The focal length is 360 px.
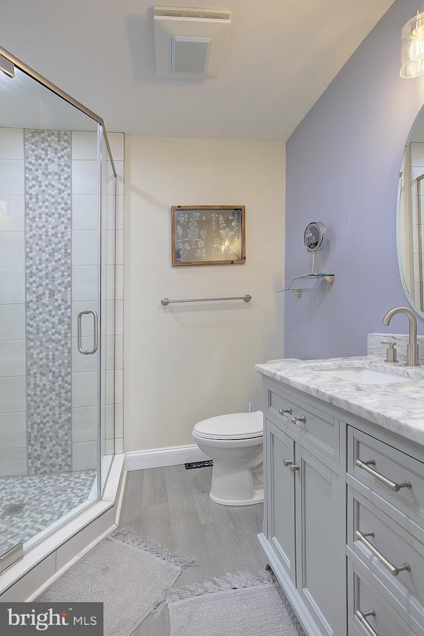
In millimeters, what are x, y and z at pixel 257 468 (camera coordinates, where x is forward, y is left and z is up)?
(2250, -280, -927)

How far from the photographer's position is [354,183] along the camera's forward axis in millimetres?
1780

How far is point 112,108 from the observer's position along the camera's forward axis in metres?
2.21

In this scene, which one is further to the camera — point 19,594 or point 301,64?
point 301,64

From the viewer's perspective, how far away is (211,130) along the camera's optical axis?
249 centimetres

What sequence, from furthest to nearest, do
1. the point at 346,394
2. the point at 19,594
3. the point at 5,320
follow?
the point at 5,320 → the point at 19,594 → the point at 346,394

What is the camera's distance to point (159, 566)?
152 centimetres

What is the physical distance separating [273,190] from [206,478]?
2.08m

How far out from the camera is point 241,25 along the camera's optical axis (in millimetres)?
1564

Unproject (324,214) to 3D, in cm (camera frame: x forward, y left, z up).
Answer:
(209, -65, 59)

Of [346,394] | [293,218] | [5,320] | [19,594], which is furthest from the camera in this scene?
[293,218]

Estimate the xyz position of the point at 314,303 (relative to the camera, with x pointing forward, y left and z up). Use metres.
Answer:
(2.25, -0.63, 0.09)

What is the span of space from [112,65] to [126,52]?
0.46ft

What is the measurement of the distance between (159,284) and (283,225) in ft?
3.35

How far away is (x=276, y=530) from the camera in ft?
4.49

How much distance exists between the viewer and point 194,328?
104 inches

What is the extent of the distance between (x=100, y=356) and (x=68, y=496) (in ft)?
2.39

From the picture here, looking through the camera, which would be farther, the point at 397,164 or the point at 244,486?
the point at 244,486

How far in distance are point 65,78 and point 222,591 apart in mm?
2498

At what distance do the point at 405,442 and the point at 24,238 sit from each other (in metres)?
1.93

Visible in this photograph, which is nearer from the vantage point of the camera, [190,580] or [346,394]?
[346,394]

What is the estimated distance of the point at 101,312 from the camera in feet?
6.70

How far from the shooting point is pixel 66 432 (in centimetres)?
209
